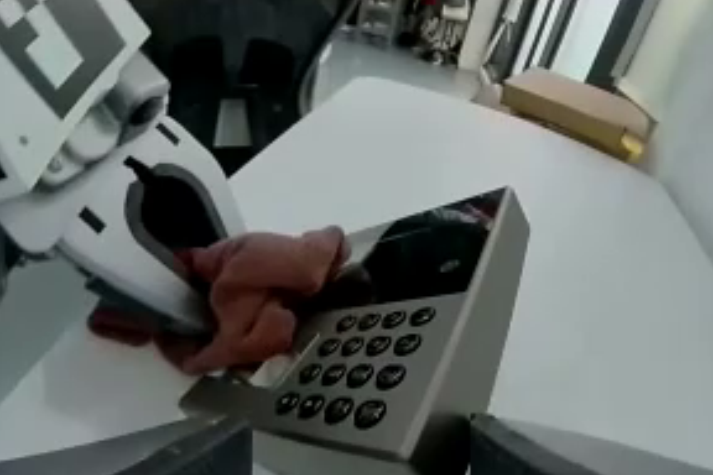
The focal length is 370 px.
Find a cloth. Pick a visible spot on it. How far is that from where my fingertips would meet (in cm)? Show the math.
Where the fingertips would meet: pixel (323, 412), depth ≈ 10.7 cm
Cloth: pixel (258, 275), depth ≈ 16.2 cm
Forward = object depth - fingertip depth = 16.2 - 10.7 = 5.5 cm
Right of the fingertips ≈ -3.2 cm
Down from the fingertips ≈ -3.6 cm
Distance = √(forward² + right² + down²) = √(5.5² + (-3.2)² + (-3.6)²) = 7.3 cm
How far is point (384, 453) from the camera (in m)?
0.084
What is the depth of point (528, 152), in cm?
53.2
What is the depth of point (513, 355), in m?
0.248
